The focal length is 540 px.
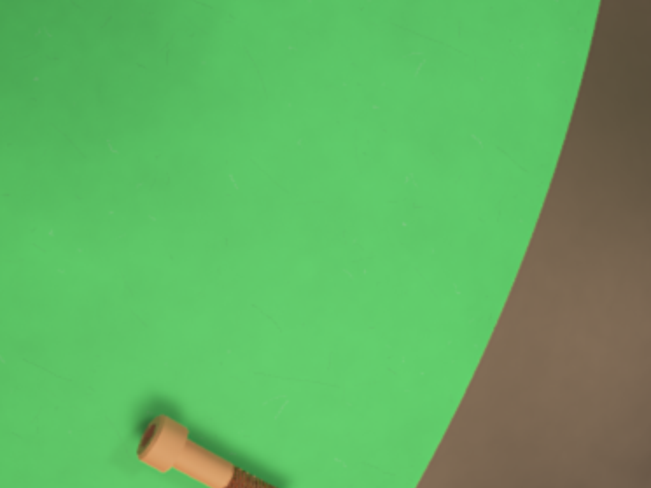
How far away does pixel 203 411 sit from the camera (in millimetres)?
318

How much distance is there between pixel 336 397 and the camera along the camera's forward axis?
0.346 m

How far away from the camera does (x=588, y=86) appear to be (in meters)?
1.238

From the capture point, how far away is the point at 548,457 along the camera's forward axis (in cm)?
134.8

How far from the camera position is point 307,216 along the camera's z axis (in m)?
0.325

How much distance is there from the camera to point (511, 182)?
1.210 feet

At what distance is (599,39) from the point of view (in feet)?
4.062

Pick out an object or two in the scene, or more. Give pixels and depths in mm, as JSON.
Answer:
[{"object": "bolt", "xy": [210, 469], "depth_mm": 299}]
